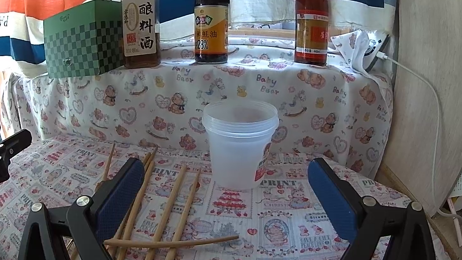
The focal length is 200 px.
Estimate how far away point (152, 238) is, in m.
0.16
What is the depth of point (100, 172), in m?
0.26
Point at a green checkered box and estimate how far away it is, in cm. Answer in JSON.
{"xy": [82, 36], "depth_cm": 25.7}
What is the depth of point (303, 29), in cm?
30.5
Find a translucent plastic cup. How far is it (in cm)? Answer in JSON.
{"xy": [240, 128], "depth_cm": 20.9}
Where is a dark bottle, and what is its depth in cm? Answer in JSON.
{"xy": [312, 11], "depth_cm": 28.6}
